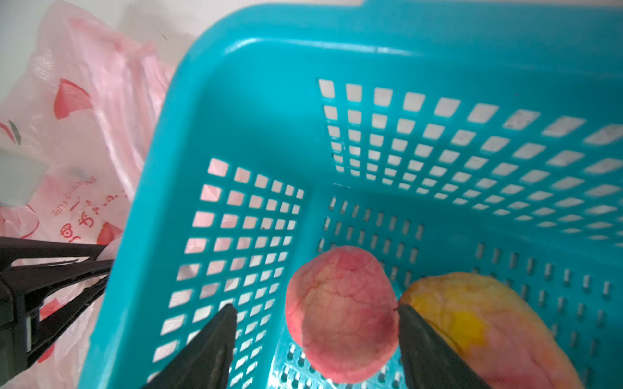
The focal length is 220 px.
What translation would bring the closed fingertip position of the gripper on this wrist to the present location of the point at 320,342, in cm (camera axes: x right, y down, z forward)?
(0.3, 1.2, 0.4)

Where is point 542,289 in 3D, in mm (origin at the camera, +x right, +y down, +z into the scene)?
(134, 53, 128)

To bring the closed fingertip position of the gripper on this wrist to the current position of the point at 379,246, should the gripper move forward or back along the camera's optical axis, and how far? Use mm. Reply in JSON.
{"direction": "forward", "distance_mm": 58}

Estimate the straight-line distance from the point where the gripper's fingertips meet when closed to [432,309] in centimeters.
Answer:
5.4

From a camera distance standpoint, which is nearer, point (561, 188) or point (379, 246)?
point (561, 188)

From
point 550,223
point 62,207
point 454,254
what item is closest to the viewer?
point 550,223

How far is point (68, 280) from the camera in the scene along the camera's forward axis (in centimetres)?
15.5

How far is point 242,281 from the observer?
12.1cm

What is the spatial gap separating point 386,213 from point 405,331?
77 millimetres

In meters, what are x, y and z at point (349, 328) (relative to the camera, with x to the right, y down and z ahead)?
(0.016, 0.056, 0.097)

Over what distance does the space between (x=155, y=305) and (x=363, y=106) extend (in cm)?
10.6

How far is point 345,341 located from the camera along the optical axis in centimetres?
9.6

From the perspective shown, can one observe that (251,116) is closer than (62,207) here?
Yes

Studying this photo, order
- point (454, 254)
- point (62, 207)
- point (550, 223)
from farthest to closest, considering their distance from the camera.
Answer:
1. point (62, 207)
2. point (454, 254)
3. point (550, 223)

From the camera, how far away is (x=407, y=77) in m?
0.067

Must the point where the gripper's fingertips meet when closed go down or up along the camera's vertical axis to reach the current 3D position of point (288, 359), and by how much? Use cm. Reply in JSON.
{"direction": "down", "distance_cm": 6.4}

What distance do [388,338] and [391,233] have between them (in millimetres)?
66

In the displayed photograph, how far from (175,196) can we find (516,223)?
17.6 cm

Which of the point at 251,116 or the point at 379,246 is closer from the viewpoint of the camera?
the point at 251,116

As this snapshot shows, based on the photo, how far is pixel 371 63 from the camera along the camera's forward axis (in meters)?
0.067

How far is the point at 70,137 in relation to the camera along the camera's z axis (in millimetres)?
246

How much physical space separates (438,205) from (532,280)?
0.213ft

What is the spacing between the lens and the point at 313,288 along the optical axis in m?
0.108

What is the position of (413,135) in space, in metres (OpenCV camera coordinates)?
(0.041, -0.022, 0.090)

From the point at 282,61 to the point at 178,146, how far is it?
47mm

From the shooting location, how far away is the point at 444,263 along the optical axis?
5.58 inches

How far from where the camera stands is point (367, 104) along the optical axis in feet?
0.272
